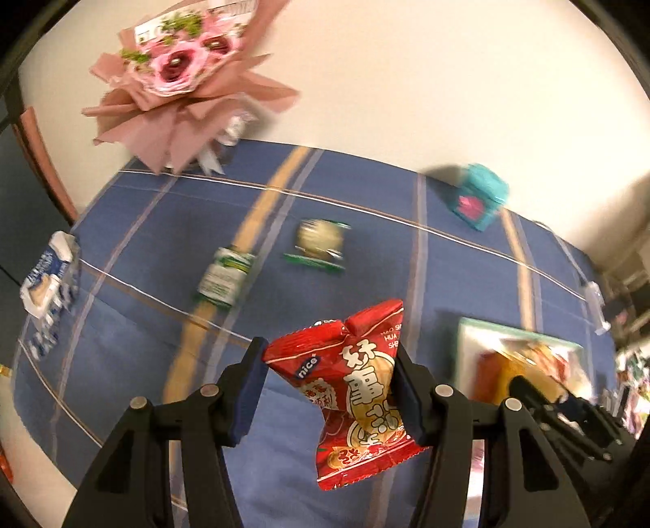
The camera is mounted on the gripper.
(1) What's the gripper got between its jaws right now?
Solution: a red snack packet
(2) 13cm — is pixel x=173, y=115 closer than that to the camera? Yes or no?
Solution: no
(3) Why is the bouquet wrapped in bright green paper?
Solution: The bouquet's wrapping is dusty pink, not bright green.
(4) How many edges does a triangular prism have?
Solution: nine
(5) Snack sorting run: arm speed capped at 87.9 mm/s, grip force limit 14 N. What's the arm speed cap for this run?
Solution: 87.9 mm/s
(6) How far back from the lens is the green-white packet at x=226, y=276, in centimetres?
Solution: 24.9cm
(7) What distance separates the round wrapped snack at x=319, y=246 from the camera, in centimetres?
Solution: 28.6cm
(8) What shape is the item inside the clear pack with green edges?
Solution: roughly round
